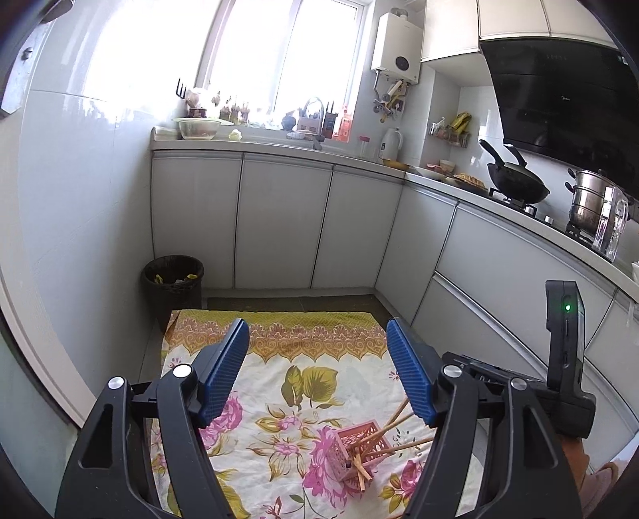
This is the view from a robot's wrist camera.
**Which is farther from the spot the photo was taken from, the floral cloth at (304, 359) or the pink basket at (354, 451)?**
It's the floral cloth.

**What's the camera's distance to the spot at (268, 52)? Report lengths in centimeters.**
The depth is 120.8cm.

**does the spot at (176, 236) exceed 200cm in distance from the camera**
no

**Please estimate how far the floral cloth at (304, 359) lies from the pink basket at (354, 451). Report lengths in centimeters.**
Approximately 28.3cm.

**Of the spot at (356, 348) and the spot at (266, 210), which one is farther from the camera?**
Farther: the spot at (266, 210)

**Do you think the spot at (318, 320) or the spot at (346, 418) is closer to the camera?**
Should be the spot at (346, 418).

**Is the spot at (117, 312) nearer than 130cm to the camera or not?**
yes

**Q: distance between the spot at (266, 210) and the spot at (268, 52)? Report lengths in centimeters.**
I'd say 121.9cm.

